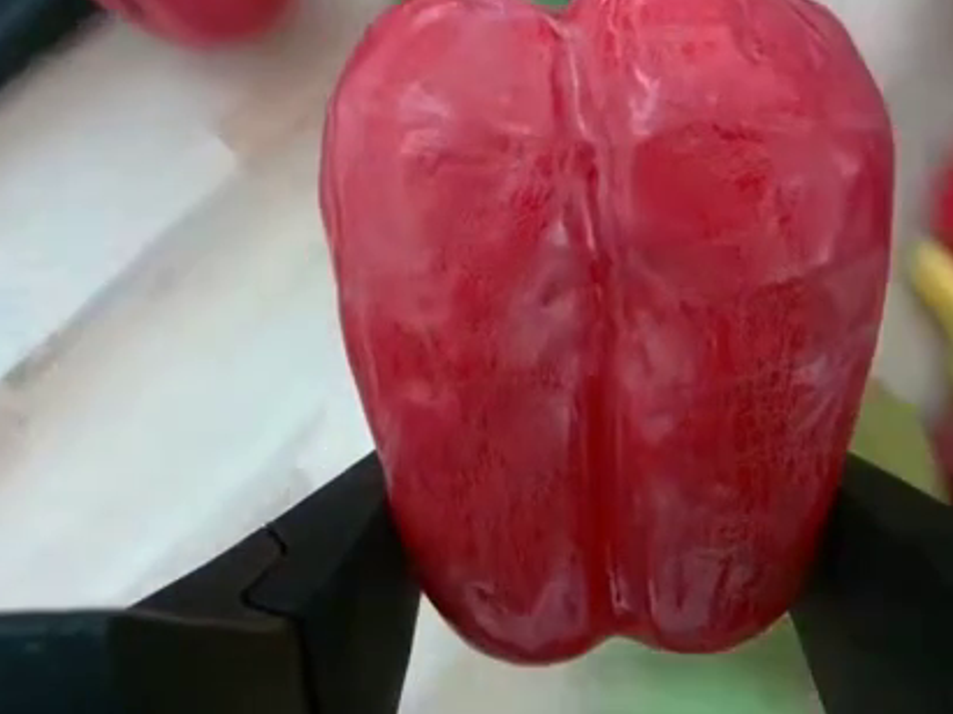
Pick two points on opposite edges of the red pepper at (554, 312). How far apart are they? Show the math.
True size: about 5.6 cm
Opposite edges: (342, 325), (883, 292)
Size in pixels = sqrt((883 - 342)^2 + (325 - 292)^2) = 542 px
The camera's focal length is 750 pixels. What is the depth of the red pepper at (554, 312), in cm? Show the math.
Distance from the camera = focal length * true size / size in pixels = 750 * 5.6 / 542 = 7.7 cm
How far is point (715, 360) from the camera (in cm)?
7.6
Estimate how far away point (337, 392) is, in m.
0.255
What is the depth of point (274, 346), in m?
0.260
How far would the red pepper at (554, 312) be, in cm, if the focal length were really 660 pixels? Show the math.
Distance from the camera = focal length * true size / size in pixels = 660 * 5.6 / 542 = 6.8 cm
